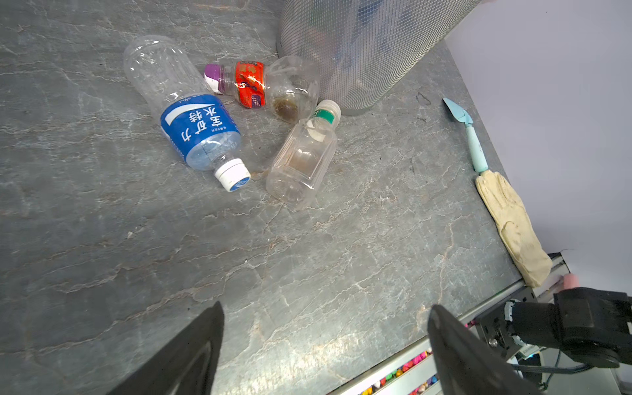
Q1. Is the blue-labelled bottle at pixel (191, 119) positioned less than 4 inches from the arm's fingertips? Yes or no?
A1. no

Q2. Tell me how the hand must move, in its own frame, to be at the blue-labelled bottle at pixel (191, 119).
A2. left: 4.8 inches, up: 2.0 inches and forward: 6.4 inches

